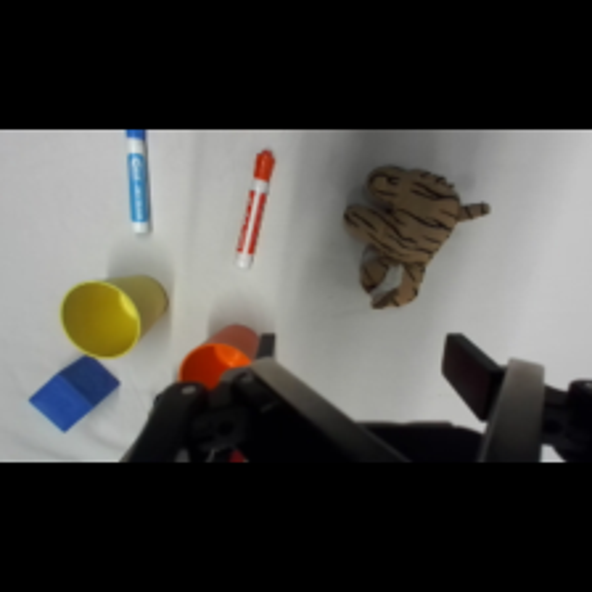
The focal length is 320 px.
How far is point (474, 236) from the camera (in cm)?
34.2
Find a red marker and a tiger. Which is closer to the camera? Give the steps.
Red marker: pixel (255, 204), depth ≈ 33.2 cm
Tiger: pixel (400, 231), depth ≈ 28.8 cm
Comparison: 28.8 < 33.2
Answer: tiger
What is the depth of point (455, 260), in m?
0.349
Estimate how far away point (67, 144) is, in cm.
34.4
